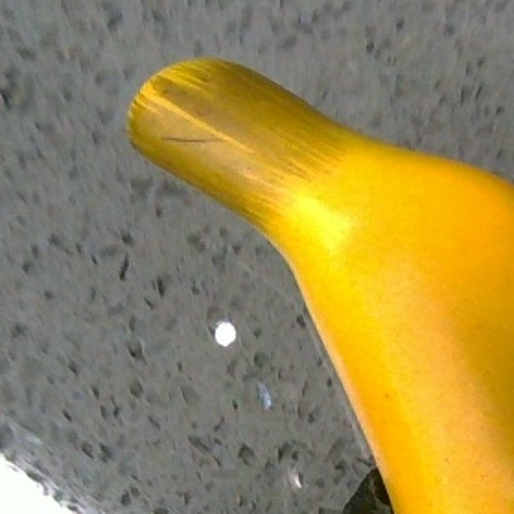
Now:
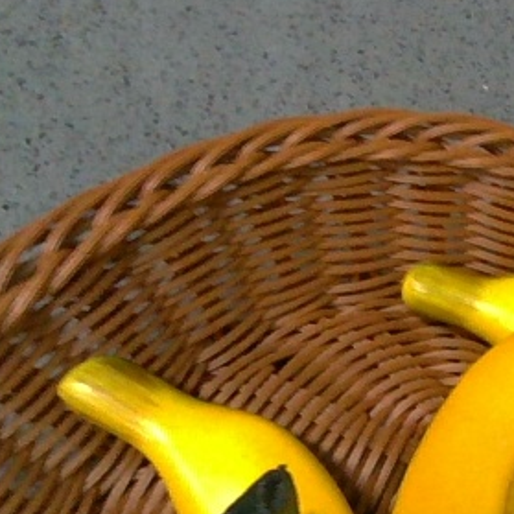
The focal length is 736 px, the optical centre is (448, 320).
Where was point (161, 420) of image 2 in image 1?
moved
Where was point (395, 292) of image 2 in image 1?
out of view
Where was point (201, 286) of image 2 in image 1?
out of view
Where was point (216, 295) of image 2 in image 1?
out of view
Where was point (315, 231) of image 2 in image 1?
out of view
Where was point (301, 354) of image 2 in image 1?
out of view
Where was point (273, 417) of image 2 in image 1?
out of view
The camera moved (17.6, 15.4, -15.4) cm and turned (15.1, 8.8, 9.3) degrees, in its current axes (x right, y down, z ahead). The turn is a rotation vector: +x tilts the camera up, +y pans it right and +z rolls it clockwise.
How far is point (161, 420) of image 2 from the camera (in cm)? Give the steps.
In image 1: it moved, so can't triangulate
Estimated depth ≈ 18.4 cm
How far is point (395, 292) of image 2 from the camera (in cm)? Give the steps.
In image 1: out of view, so can't triangulate
Estimated depth ≈ 24.6 cm
